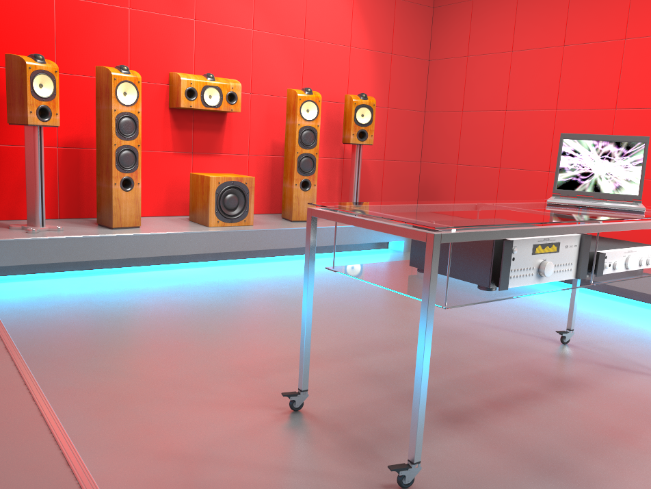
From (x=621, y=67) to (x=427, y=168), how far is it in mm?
2088

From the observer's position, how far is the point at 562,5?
4878 millimetres

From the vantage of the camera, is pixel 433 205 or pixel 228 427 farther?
pixel 433 205

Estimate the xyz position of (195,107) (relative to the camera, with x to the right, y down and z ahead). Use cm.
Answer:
(-96, -101, 449)

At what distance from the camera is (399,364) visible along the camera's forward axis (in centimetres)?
249

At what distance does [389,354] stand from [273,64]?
323 cm

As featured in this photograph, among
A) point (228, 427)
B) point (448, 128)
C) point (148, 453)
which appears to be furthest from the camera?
point (448, 128)

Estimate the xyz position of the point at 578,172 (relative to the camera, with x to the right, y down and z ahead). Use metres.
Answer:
(1.06, -0.30, 2.55)

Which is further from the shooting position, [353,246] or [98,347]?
[353,246]

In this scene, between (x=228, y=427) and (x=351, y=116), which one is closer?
(x=228, y=427)

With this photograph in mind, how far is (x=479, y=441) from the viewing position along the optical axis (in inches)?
73.5

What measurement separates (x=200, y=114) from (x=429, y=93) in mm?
2468

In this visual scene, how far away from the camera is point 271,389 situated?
85.3 inches

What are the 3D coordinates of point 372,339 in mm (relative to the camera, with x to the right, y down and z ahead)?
(216, 438, 2800)

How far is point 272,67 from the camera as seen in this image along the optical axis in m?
5.07

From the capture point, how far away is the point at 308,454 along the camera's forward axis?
1.73 metres

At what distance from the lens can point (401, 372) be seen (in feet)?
7.90

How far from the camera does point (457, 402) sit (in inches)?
84.6

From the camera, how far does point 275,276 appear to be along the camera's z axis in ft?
13.1

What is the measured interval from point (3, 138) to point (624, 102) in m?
4.38

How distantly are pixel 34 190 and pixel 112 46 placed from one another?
126 cm

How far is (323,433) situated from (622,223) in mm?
1167

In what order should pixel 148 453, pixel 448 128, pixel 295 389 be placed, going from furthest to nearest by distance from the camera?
pixel 448 128
pixel 295 389
pixel 148 453
